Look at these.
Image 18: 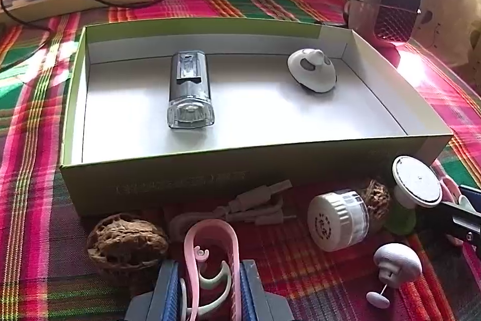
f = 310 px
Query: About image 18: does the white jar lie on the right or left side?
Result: Right.
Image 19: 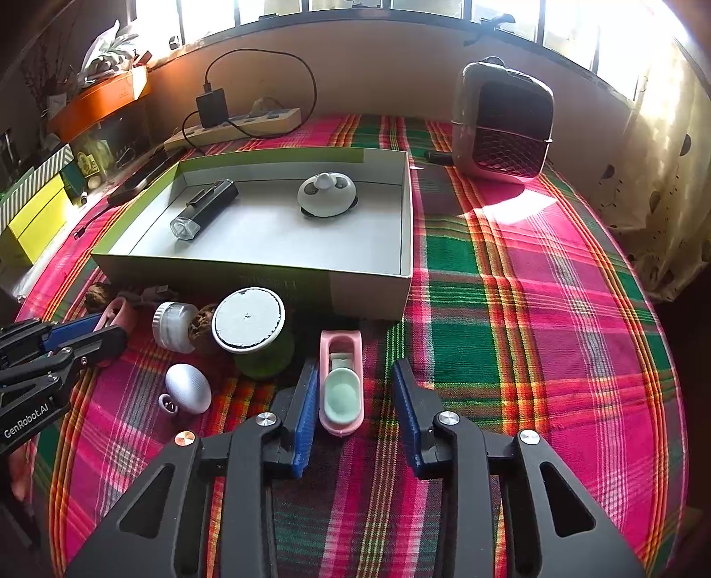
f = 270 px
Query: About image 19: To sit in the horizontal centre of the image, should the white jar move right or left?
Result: Right.
